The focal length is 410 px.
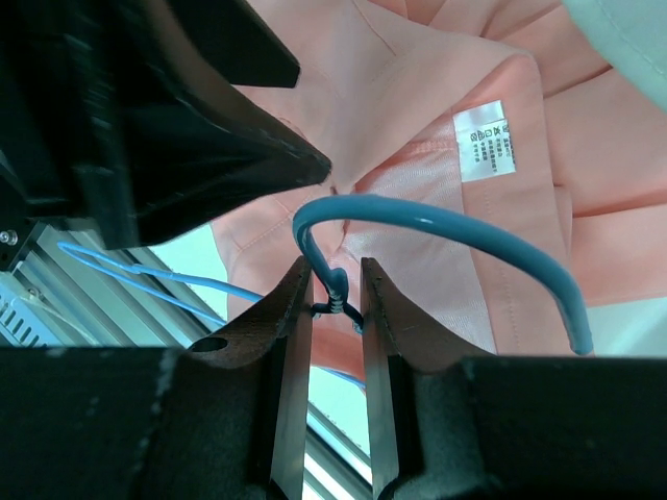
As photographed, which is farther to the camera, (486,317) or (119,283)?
(119,283)

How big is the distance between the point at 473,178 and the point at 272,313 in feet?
0.598

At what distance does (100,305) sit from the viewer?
0.352 metres

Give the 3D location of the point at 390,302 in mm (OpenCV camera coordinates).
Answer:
(13, 12, 101)

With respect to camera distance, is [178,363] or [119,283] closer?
[178,363]

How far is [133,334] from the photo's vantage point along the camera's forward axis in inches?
13.49

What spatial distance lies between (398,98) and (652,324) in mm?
217

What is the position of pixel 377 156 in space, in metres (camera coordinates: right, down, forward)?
(0.025, -0.060, 0.254)

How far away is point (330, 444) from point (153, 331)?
0.561ft

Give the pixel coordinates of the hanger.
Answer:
[449,230]

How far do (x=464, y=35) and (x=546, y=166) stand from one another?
0.093m

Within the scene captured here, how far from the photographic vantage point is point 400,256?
0.250 metres

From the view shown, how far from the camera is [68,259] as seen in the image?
1.188ft

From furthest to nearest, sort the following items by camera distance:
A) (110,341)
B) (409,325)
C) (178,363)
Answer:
(110,341)
(409,325)
(178,363)

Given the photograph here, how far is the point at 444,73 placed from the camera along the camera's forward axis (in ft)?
0.804

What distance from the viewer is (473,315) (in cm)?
23.8

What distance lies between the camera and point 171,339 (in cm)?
33.1

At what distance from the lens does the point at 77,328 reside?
1.168 ft
